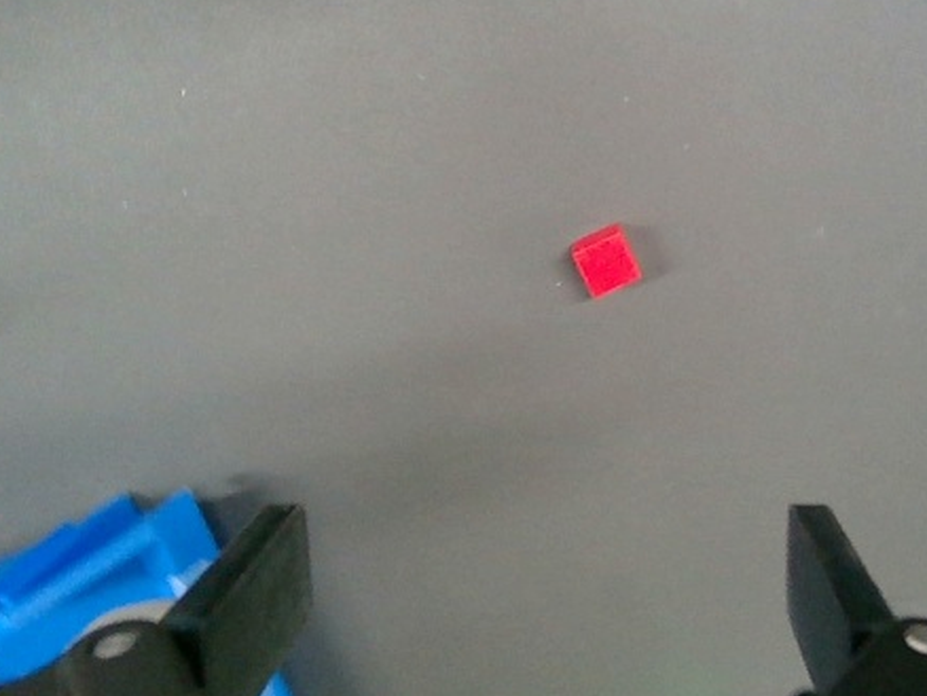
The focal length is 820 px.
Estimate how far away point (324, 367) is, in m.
0.599
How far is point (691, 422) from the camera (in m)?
0.611
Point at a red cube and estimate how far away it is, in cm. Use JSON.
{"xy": [606, 259], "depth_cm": 56.2}
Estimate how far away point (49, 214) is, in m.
0.575
